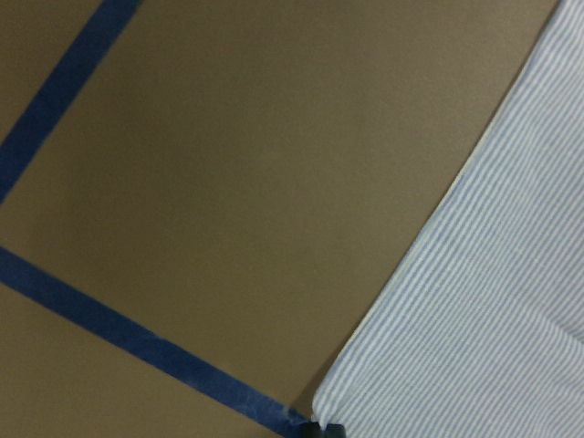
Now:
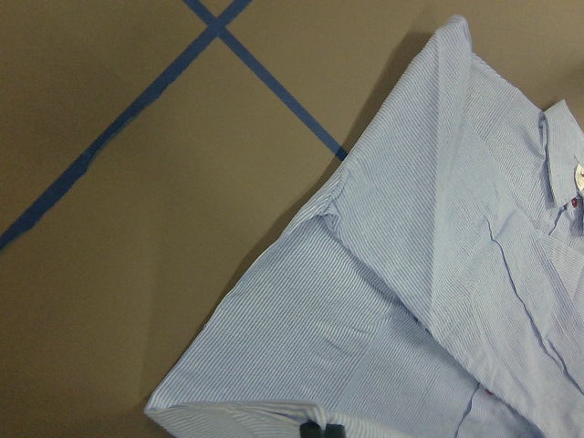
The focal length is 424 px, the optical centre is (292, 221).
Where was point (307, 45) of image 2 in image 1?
out of view
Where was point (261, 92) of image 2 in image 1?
out of view
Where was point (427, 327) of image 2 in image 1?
out of view
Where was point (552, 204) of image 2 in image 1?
out of view
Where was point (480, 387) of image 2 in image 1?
out of view
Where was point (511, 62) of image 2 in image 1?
out of view
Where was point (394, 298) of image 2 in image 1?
out of view
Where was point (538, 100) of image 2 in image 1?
out of view
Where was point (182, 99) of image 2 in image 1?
out of view
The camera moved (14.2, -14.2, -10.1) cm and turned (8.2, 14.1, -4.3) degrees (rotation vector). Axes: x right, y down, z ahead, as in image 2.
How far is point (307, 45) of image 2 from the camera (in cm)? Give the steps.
In image 1: out of view, so can't triangulate
Estimated depth ≈ 35.8 cm
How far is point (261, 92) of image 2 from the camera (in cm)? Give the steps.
In image 1: out of view, so can't triangulate
Estimated depth ≈ 33.8 cm
